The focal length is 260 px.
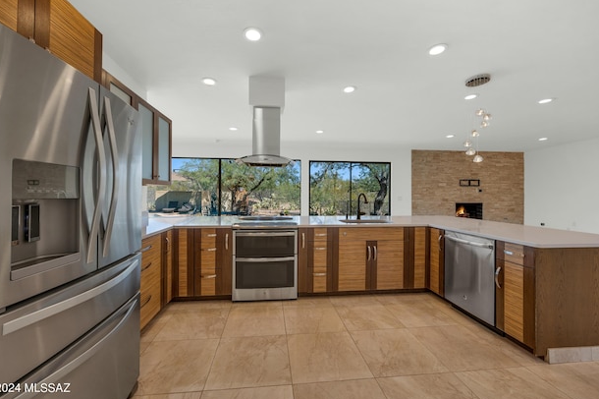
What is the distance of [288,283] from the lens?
2.86 metres

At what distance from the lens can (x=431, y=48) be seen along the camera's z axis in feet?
7.39

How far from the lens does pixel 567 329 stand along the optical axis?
1835 mm

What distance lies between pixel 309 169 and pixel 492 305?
18.5 ft

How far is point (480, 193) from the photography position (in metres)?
7.72

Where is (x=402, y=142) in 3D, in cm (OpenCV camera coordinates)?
(265, -146, 661)

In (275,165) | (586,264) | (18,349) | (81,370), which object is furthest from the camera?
(275,165)

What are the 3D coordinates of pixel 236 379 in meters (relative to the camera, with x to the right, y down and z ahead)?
(-0.40, 1.13, 1.63)

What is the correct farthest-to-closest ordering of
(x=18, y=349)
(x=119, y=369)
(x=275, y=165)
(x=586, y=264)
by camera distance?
1. (x=275, y=165)
2. (x=586, y=264)
3. (x=119, y=369)
4. (x=18, y=349)

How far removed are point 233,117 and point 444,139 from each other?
486 centimetres

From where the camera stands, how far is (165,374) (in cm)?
166

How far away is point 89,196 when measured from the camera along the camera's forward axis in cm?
105

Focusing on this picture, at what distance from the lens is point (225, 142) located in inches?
263

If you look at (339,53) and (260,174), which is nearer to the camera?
(339,53)

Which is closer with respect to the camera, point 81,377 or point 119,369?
point 81,377

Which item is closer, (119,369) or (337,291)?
(119,369)

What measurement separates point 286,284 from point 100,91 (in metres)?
2.35

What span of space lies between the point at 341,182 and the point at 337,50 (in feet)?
17.8

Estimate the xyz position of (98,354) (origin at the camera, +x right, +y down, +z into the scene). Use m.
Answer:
(-0.88, 0.67, 1.13)

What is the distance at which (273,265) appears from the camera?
9.29 ft

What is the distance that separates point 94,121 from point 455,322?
9.83 feet

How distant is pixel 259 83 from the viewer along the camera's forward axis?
114 inches

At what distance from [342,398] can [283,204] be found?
6039 mm
